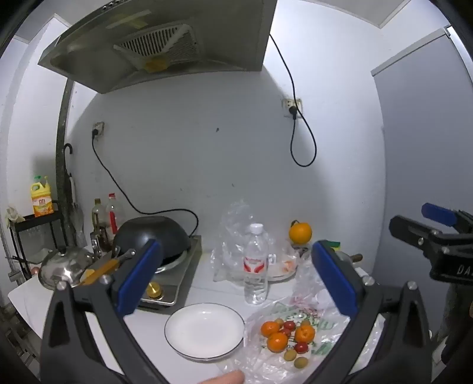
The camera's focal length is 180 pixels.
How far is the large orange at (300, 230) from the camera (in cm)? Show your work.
Physical span: about 8.8 cm
Edges: (297, 244), (302, 222)
Span in pixels = sqrt((302 - 297)^2 + (244 - 222)^2) = 23 px
Distance = focal length * physical span / span in pixels = 180 * 8.8 / 23 = 68.9 cm
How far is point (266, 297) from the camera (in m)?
0.46
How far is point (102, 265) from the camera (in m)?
0.41
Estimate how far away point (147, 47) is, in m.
0.47
